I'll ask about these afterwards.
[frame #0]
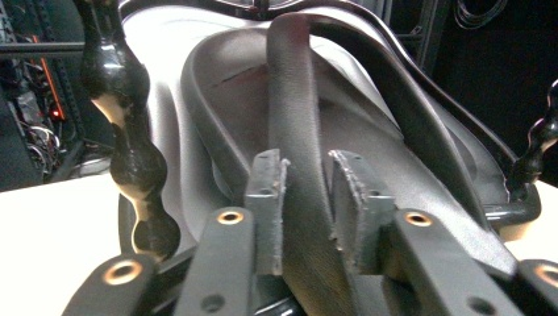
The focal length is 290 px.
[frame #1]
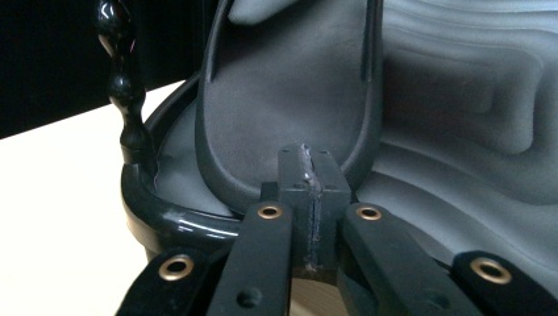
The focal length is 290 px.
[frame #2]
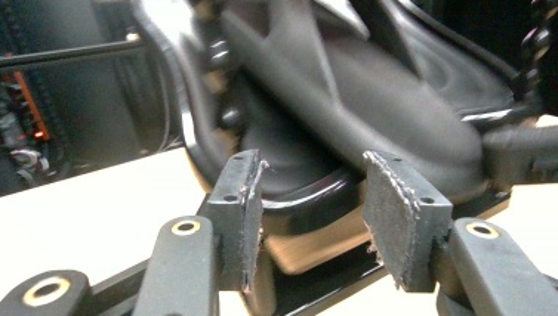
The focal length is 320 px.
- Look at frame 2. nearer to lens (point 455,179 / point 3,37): point 455,179
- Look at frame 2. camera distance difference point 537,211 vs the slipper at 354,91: 4 in
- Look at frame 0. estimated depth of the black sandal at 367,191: 3 in
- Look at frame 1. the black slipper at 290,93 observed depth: 5 in
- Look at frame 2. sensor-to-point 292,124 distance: 8 in
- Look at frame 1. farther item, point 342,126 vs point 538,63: point 538,63
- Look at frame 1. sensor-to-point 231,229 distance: 4 in
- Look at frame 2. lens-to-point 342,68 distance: 8 in
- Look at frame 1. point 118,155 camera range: 13 in
